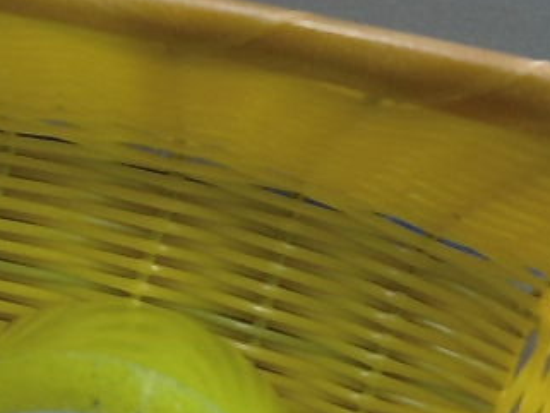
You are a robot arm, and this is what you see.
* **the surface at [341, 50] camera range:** 141 millimetres.
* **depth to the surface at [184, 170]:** 196 millimetres.
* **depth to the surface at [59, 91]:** 173 millimetres.
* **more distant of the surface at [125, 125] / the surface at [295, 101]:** The surface at [125, 125].
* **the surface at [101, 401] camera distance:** 149 millimetres.
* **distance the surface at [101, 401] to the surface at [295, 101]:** 69 millimetres.
